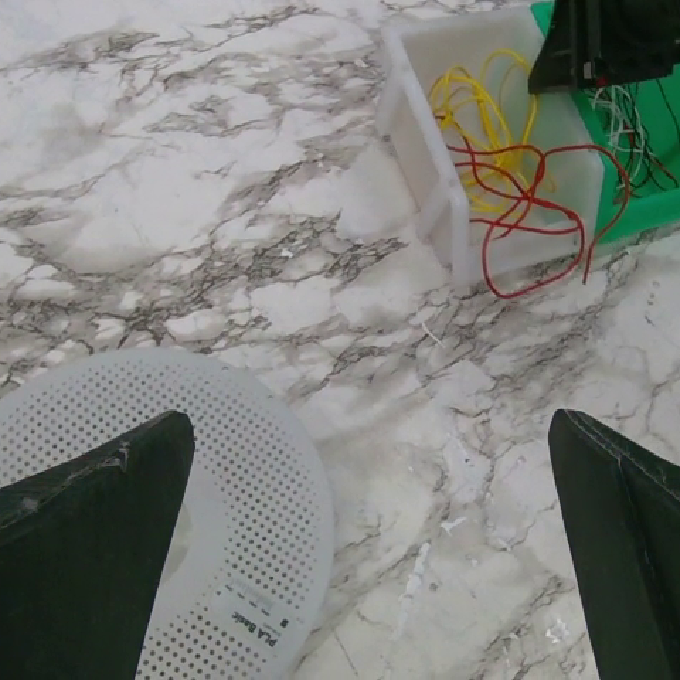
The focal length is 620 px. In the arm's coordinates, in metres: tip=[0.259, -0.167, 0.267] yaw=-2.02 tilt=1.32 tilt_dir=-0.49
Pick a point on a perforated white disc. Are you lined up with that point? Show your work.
Perforated white disc: pixel (223, 468)
Going straight down, the gripper lands at: (323, 536)
Error right in the picture ≈ -0.054 m
Error up in the picture ≈ 0.033 m
Picture right, in the arm's axes = (cos(yaw), sin(yaw)) = (cos(-2.02), sin(-2.02)) = (-0.434, -0.901)
Picture up, in the arm's axes = (-sin(yaw), cos(yaw)) = (0.901, -0.434)
Move = error right × picture right + error up × picture up = -0.054 × (-0.434, -0.901) + 0.033 × (0.901, -0.434) = (0.053, 0.034) m
Goal = tip + move = (0.259, -0.167) + (0.053, 0.034) = (0.312, -0.133) m
Distance to move = √(0.053² + 0.034²) = 0.063 m
Lined up (within 0.02 m)? 0.063 ≥ 0.02, so no
